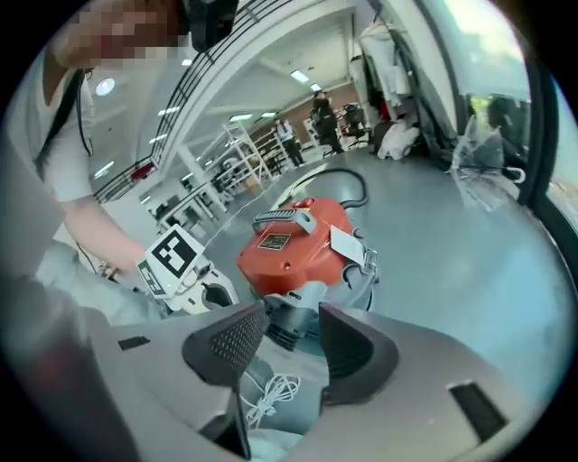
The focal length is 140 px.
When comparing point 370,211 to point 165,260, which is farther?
point 370,211

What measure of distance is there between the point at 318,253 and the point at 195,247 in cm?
18.6

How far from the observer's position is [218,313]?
0.075m

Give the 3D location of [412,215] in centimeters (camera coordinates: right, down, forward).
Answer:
(71.8, -10.8, 62.8)

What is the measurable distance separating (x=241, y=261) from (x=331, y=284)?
16.6cm

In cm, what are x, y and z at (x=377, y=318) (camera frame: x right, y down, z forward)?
(5.5, 5.1, 6.7)

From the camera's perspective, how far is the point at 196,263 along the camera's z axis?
177 mm

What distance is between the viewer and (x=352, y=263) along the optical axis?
210 mm

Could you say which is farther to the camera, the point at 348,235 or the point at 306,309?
the point at 348,235

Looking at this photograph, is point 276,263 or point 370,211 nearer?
point 276,263

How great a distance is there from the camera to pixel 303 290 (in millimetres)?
188

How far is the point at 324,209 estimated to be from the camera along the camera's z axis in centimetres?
25.5

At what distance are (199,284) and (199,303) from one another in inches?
1.18

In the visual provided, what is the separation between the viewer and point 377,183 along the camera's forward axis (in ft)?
3.460

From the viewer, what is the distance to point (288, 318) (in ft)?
0.572

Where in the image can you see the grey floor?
(470,254)

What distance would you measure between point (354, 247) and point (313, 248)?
78 millimetres

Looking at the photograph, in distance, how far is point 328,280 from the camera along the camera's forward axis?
0.201m
